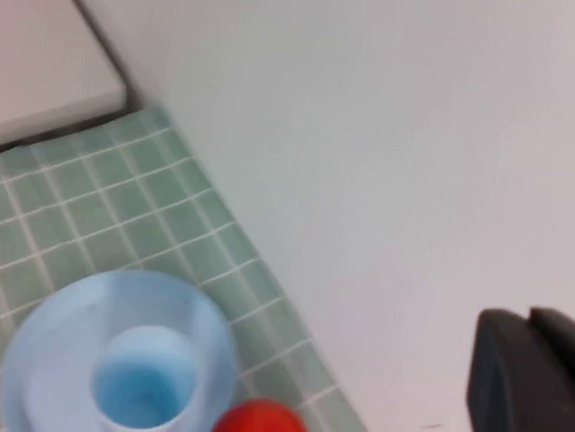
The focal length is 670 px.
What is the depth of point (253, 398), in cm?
58.7
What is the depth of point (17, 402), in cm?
55.0
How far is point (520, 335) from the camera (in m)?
0.10
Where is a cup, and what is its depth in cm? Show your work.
Pixel: (141, 387)
Edge pixels: (105, 351), (187, 403)
Size in the image = sqrt((187 - 105)^2 + (403 - 351)^2) = 97 px
Physical size: about 8.2 cm
Depth = focal length * physical size / size in the image = 670 * 8.2 / 97 = 56.6 cm
